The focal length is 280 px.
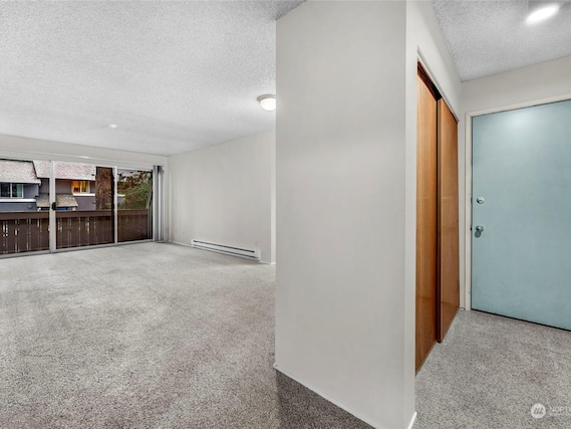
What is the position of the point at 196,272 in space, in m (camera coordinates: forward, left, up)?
(4.46, 1.45, -0.95)

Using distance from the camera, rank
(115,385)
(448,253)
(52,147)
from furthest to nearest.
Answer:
(52,147) → (448,253) → (115,385)

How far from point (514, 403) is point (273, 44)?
2.97m

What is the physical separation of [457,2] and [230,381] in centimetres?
284

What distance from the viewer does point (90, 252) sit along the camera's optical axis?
240 inches

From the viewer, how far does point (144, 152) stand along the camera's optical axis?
7.15 meters

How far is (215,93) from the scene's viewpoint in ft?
11.0

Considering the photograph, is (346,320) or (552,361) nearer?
(346,320)

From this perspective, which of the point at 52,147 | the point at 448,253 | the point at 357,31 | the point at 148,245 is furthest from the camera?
the point at 148,245

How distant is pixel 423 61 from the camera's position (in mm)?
1647

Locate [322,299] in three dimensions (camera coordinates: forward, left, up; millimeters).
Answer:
(1653, -222, -512)

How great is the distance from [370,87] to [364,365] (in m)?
1.46

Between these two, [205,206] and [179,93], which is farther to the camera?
[205,206]

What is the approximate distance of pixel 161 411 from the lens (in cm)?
151

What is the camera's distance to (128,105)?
3.71m

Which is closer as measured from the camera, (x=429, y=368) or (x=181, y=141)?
(x=429, y=368)

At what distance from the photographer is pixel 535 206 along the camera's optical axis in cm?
259

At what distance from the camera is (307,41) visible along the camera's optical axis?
67.1 inches

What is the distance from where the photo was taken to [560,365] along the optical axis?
195 centimetres

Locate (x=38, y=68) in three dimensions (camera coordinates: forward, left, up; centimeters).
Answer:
(264, 238, 140)

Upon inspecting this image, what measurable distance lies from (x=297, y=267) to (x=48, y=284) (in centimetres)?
395

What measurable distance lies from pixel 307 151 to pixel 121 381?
189cm

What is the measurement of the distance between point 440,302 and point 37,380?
289 cm
